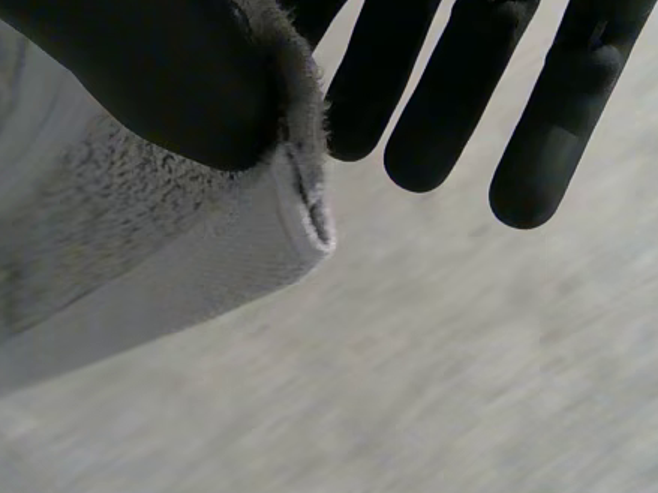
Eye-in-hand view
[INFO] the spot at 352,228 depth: 0.53 m
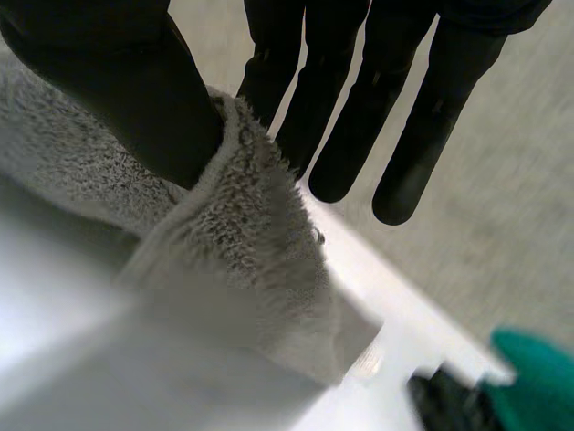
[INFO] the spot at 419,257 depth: 0.66 m
